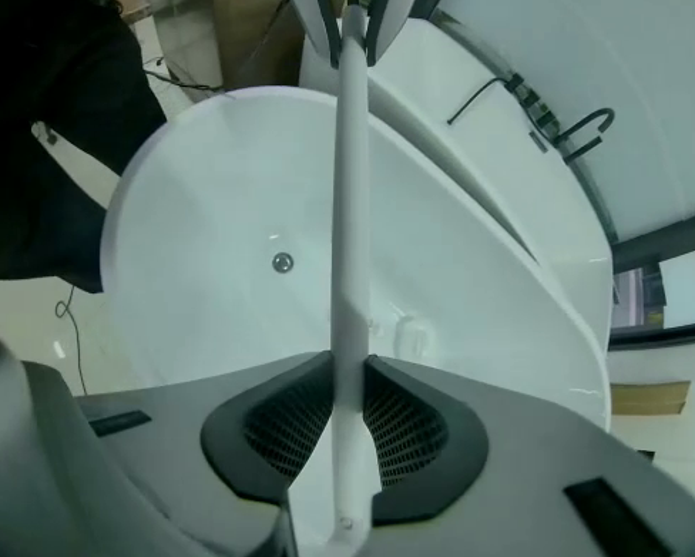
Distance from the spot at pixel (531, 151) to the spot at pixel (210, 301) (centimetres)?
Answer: 146.5 cm
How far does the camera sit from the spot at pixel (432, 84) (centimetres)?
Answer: That's 62.5 cm.
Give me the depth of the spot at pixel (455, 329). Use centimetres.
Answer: I'd say 73.8 cm.
